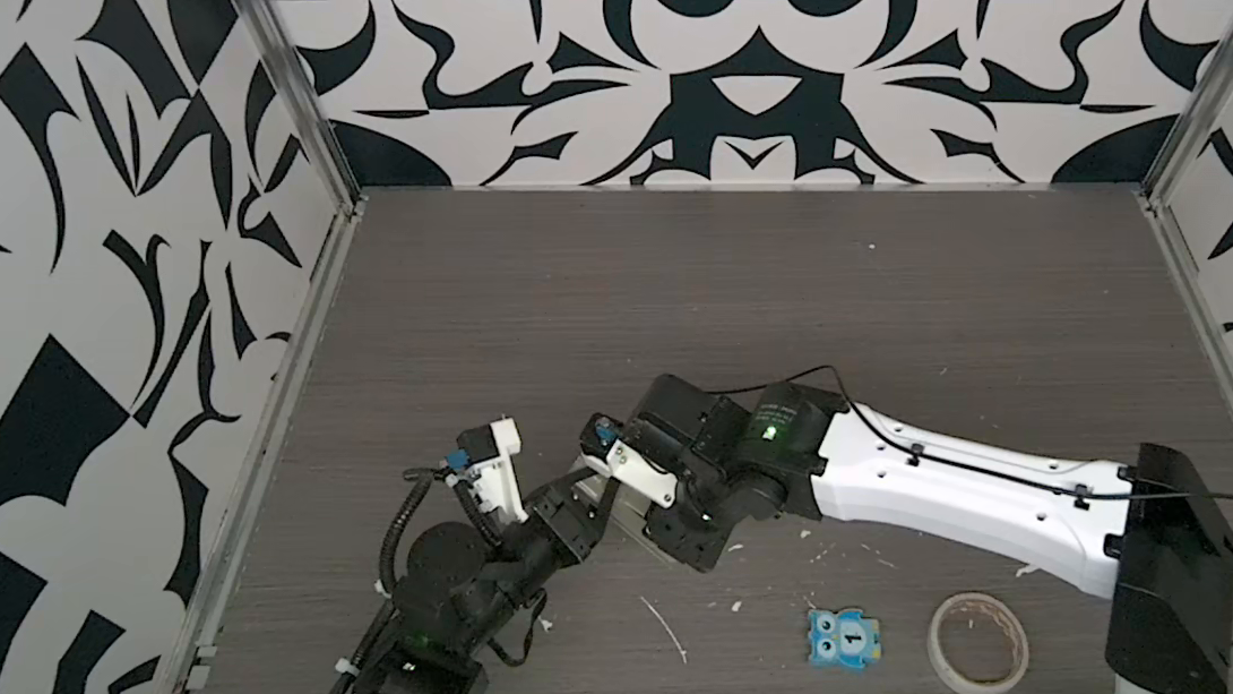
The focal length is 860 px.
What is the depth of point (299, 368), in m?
1.084
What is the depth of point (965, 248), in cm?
120.5
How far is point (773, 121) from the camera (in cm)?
116.7
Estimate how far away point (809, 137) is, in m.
1.218
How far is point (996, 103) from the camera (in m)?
1.177
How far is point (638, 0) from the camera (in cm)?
104.8
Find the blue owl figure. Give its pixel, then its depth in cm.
(851, 636), 82.8 cm
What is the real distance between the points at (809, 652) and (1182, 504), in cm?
45.5
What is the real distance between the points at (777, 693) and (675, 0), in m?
0.772
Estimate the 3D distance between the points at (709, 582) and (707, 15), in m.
0.659
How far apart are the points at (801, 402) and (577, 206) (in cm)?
71.2
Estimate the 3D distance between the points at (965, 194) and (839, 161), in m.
0.188
